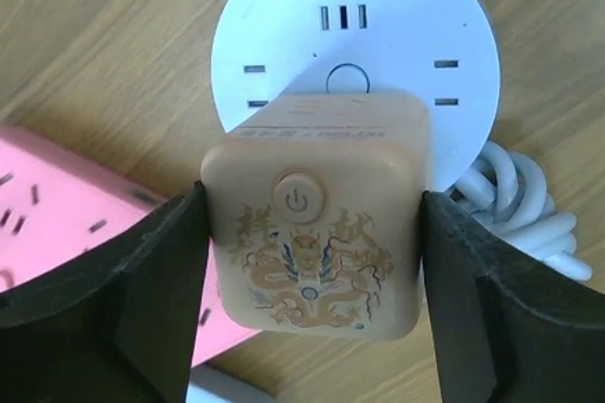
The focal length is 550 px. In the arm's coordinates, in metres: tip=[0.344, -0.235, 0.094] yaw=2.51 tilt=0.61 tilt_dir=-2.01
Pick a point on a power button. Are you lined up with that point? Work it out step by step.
Power button: at (299, 198)
Going straight down, the gripper lands at: (317, 198)
Offset right in the image ~ -0.001 m
Offset up in the image ~ 0.008 m
Image right, in the arm's axes = (cos(yaw), sin(yaw)) = (cos(2.51), sin(2.51)) = (-0.807, 0.590)
Image up, in the arm's axes = (-sin(yaw), cos(yaw)) = (-0.590, -0.807)
Move = offset right * image right + offset up * image up = -0.001 * (-0.807, 0.590) + 0.008 * (-0.590, -0.807) = (-0.004, -0.007) m
New position = tip + move = (0.344, -0.235) + (-0.004, -0.007) = (0.340, -0.242) m
Distance to move = sqrt((-0.004)**2 + (-0.007)**2) = 0.008 m
Lined up (within 0.02 m)? 0.008 < 0.02, so yes
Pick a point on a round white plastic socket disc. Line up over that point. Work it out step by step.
Round white plastic socket disc: at (345, 10)
Going straight down, the gripper lands at: (317, 198)
Offset right in the image ~ 0.002 m
Offset up in the image ~ 0.048 m
Image right, in the arm's axes = (cos(yaw), sin(yaw)) = (cos(2.51), sin(2.51)) = (-0.807, 0.590)
Image up, in the arm's axes = (-sin(yaw), cos(yaw)) = (-0.590, -0.807)
Move = offset right * image right + offset up * image up = 0.002 * (-0.807, 0.590) + 0.048 * (-0.590, -0.807) = (-0.030, -0.038) m
New position = tip + move = (0.344, -0.235) + (-0.030, -0.038) = (0.314, -0.273) m
Distance to move = sqrt((-0.030)**2 + (-0.038)**2) = 0.048 m
Lined up to begin with (within 0.02 m)? 0.048 >= 0.02, so no
